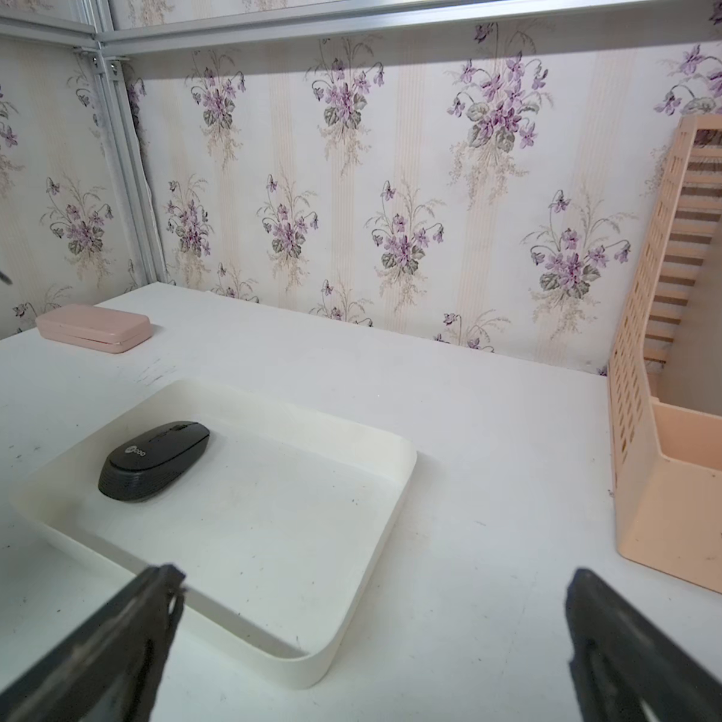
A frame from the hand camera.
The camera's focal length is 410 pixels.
If the wrist camera were remounted upside down, on which side of the black mouse would the gripper show up in its photos, left or right?
a. right b. left
b

If someone wants to set a spoon beside the black mouse on the side opposite the gripper, which side, left or right, in the camera's view should they use?
a. right b. left
b

